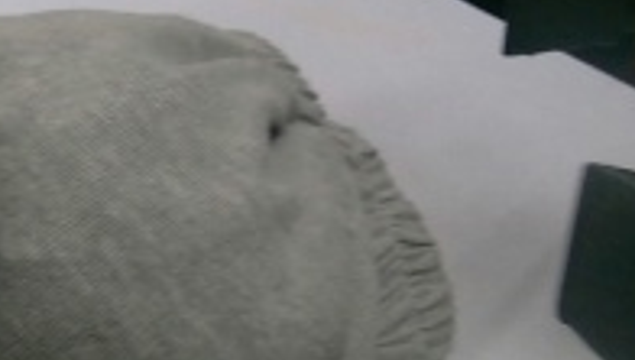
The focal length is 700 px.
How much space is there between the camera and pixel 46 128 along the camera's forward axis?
92 mm

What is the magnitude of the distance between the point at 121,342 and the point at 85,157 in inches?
1.02

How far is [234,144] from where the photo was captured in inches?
4.43

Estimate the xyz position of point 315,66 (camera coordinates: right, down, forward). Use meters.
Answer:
(-0.003, -0.062, 0.391)

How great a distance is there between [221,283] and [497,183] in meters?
0.280

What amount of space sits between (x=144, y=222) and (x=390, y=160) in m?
0.258

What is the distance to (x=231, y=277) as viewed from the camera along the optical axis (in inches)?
3.77

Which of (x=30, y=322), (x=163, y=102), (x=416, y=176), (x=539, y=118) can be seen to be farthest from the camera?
(x=539, y=118)

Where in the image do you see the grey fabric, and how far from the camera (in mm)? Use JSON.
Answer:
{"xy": [153, 270], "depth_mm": 90}

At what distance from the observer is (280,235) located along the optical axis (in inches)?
4.21

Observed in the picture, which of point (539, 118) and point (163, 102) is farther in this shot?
point (539, 118)

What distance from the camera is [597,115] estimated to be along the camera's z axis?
1.455ft

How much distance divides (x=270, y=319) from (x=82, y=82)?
0.047 m

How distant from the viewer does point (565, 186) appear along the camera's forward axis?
373 mm

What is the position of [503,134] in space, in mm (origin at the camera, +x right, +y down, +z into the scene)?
(95, -24, 394)

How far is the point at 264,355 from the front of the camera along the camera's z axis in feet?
0.310

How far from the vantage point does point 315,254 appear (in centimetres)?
11.1

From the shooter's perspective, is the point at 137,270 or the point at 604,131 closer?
the point at 137,270
